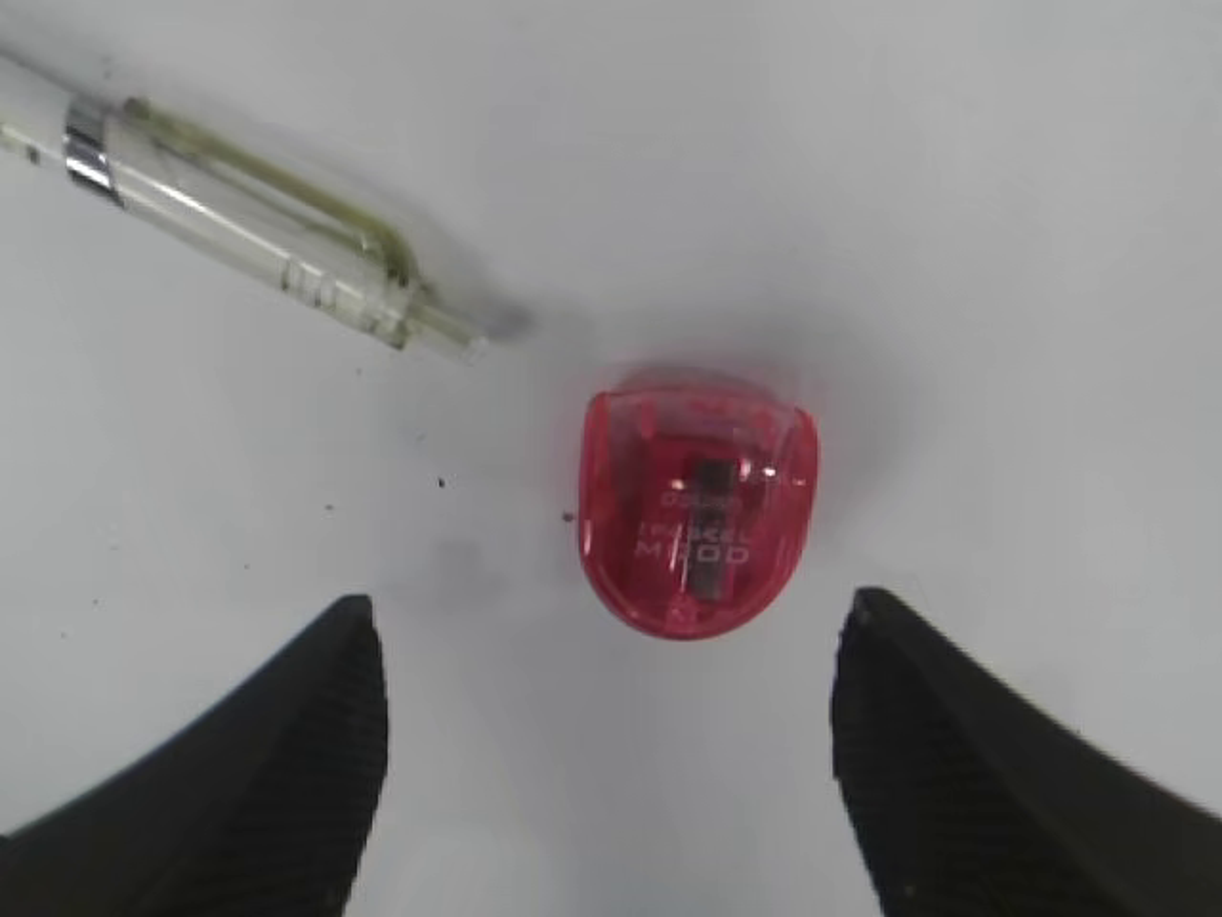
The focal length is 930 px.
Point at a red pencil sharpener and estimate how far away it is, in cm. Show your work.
Location: (699, 499)
Edge pixels: (685, 638), (705, 375)
Size in the image = √((705 - 685)² + (638 - 375)²) = 264 px
Real size ≈ 4.3 cm
Distance from the camera = focal length · real size / size in the image = 930 · 4.3 / 264 = 15.1 cm
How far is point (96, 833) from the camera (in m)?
0.070
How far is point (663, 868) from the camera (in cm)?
19.6
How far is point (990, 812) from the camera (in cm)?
7.7
